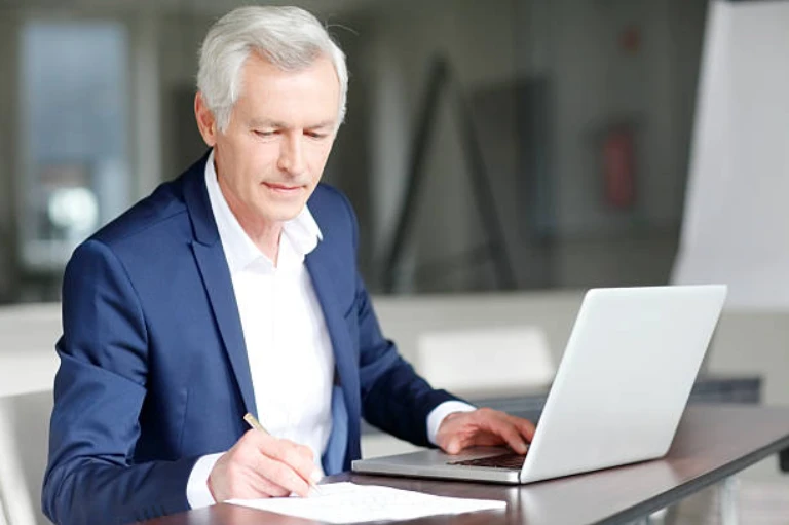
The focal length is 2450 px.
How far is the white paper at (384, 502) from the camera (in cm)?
251.4
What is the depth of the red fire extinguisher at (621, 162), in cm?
964.7
